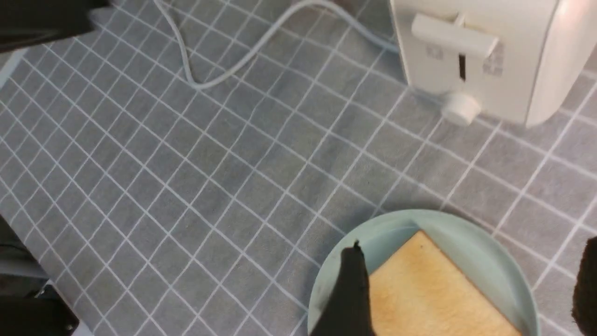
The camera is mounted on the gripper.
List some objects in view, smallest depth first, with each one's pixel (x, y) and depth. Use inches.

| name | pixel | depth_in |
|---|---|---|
| white toaster | [512, 61] | 11.2 |
| bread slice | [418, 290] | 13.5 |
| light blue plate | [484, 262] | 14.1 |

